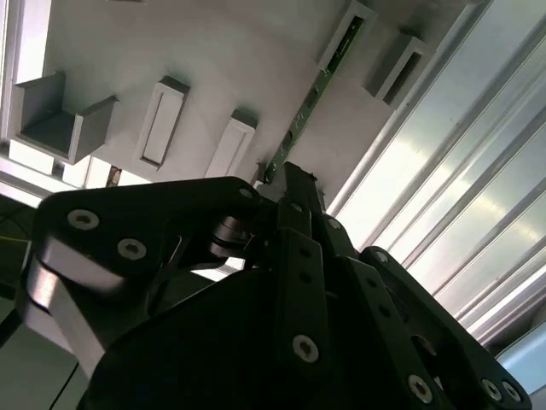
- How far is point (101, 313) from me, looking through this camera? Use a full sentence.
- Seen from the camera, point (101, 313) lies at a depth of 2.7 inches.
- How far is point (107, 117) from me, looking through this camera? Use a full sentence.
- Seen from the camera, point (107, 117) lies at a depth of 8.4 inches.
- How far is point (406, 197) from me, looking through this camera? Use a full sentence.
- Seen from the camera, point (406, 197) lies at a depth of 9.8 inches.
